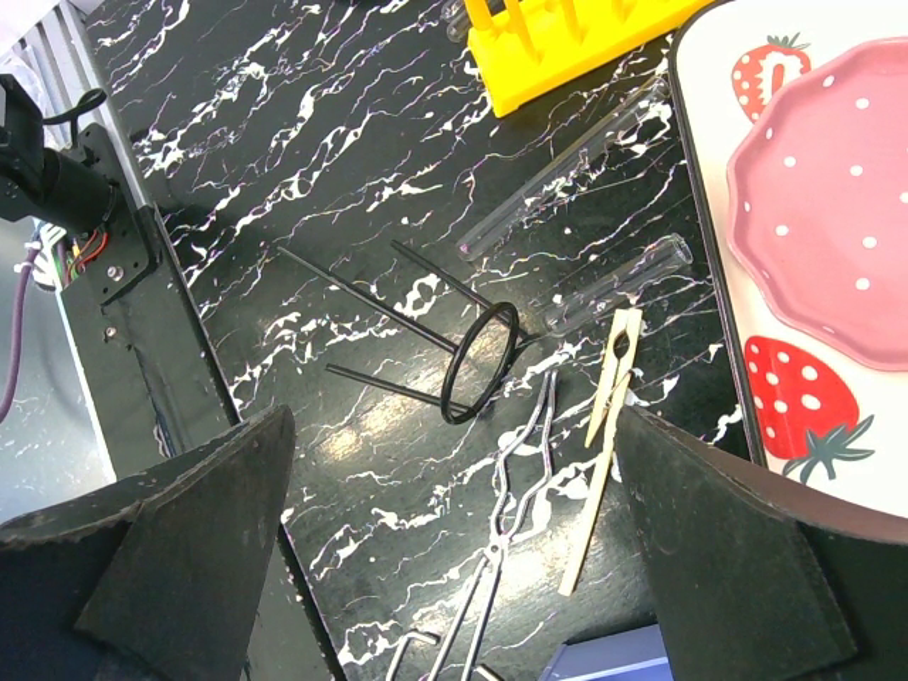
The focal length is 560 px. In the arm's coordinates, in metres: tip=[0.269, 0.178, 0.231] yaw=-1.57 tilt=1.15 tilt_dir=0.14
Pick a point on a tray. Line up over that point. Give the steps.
Tray: at (820, 390)
Going straight down, the gripper lands at: (564, 460)
Gap right in the image ≈ 0.147 m
Gap up in the image ≈ 0.034 m
Image right, in the arm's axes = (cos(yaw), sin(yaw)) = (cos(-1.57), sin(-1.57)) = (0.001, -1.000)
Image up, in the arm's axes = (-sin(yaw), cos(yaw)) = (1.000, 0.001)
Move = gap right · image right + gap up · image up = 0.147 · (0.001, -1.000) + 0.034 · (1.000, 0.001) = (0.034, -0.147) m
New position = tip + move = (0.269, 0.178) + (0.034, -0.147) = (0.303, 0.031) m
Distance to move = √(0.034² + (-0.147)²) = 0.151 m
Lined up already (within 0.02 m)? 0.151 ≥ 0.02, so no
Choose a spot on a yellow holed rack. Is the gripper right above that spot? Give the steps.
Yellow holed rack: at (531, 48)
Going straight down, the gripper lands at: (564, 460)
Gap right in the image ≈ -0.004 m
Gap up in the image ≈ 0.292 m
Image right, in the arm's axes = (cos(yaw), sin(yaw)) = (cos(-1.57), sin(-1.57)) = (0.001, -1.000)
Image up, in the arm's axes = (-sin(yaw), cos(yaw)) = (1.000, 0.001)
Move = gap right · image right + gap up · image up = -0.004 · (0.001, -1.000) + 0.292 · (1.000, 0.001) = (0.292, 0.004) m
New position = tip + move = (0.269, 0.178) + (0.292, 0.004) = (0.561, 0.182) m
Distance to move = √(0.292² + 0.004²) = 0.292 m
Lined up (within 0.02 m)? 0.292 ≥ 0.02, so no
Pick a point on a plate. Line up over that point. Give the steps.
Plate: at (817, 173)
Going straight down, the gripper lands at: (564, 460)
Gap right in the image ≈ 0.161 m
Gap up in the image ≈ 0.161 m
Image right, in the arm's axes = (cos(yaw), sin(yaw)) = (cos(-1.57), sin(-1.57)) = (0.001, -1.000)
Image up, in the arm's axes = (-sin(yaw), cos(yaw)) = (1.000, 0.001)
Move = gap right · image right + gap up · image up = 0.161 · (0.001, -1.000) + 0.161 · (1.000, 0.001) = (0.161, -0.161) m
New position = tip + move = (0.269, 0.178) + (0.161, -0.161) = (0.430, 0.017) m
Distance to move = √(0.161² + (-0.161)²) = 0.228 m
Lined up already (within 0.02 m)? 0.228 ≥ 0.02, so no
